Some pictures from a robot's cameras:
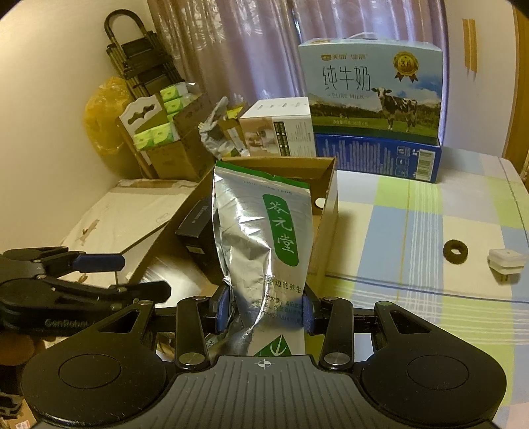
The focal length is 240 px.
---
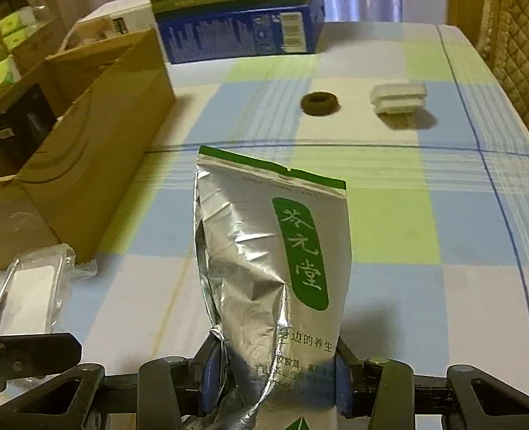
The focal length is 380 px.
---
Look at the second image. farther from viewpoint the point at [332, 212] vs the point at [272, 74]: the point at [272, 74]
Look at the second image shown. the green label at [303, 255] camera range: 13.2 centimeters
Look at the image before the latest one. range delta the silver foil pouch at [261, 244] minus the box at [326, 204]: -17.8 centimeters
